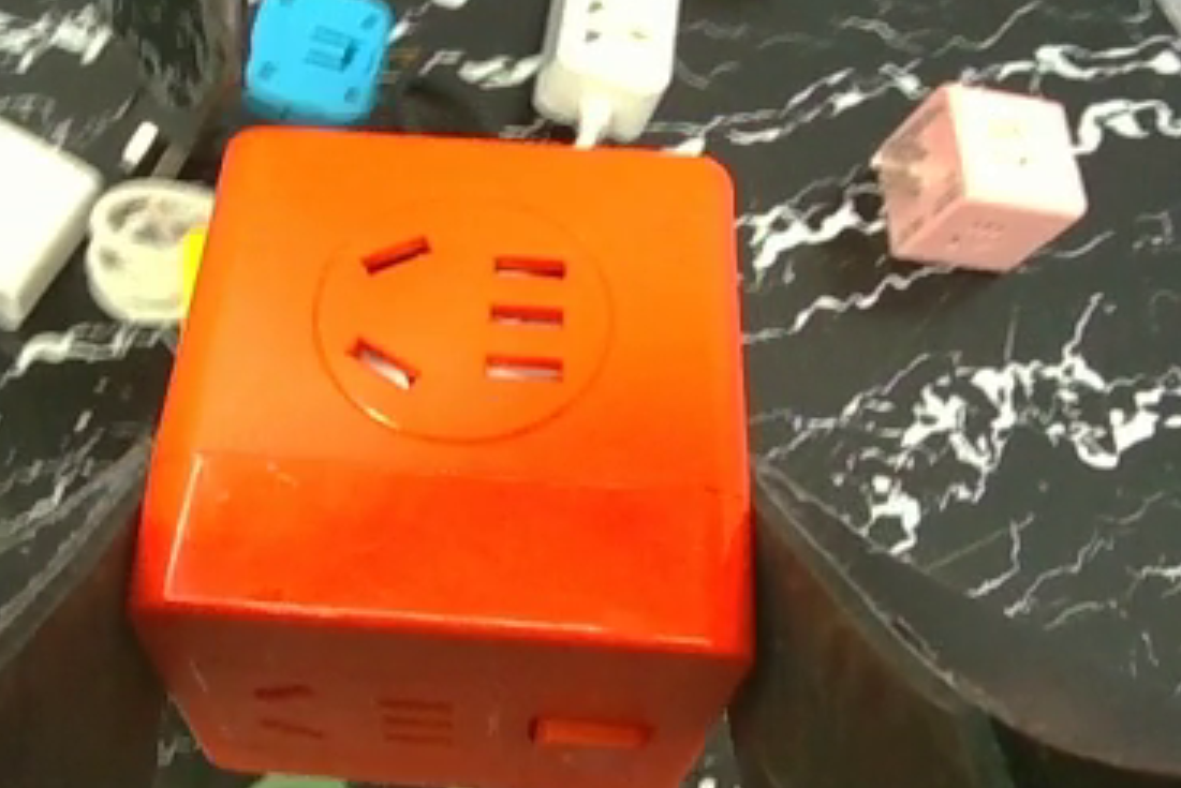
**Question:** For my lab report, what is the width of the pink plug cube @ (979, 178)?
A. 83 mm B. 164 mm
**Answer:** A

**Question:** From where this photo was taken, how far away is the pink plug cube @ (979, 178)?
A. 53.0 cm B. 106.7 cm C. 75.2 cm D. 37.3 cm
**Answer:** A

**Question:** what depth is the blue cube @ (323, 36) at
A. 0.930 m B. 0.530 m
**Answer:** B

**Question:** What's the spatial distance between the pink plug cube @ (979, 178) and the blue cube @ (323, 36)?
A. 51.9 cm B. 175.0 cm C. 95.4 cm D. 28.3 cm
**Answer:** D

